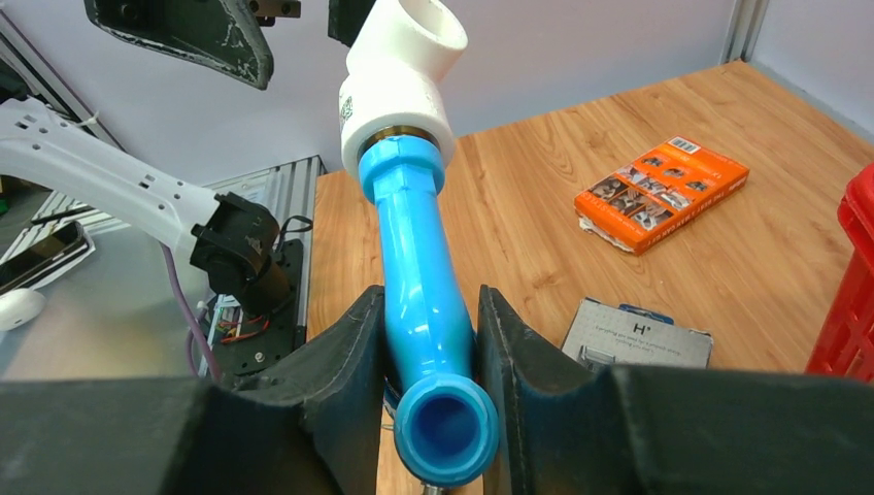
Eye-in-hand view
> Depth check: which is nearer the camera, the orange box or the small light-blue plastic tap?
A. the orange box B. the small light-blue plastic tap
B
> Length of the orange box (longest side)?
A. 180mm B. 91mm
A
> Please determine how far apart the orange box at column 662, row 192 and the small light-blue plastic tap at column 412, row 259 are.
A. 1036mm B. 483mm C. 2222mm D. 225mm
B
